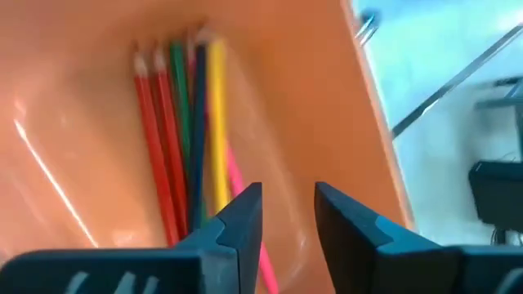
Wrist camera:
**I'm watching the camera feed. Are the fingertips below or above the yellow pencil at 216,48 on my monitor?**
below

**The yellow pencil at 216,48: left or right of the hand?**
left

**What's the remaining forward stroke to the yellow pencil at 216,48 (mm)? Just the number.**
78

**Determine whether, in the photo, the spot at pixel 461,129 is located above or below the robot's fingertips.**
above

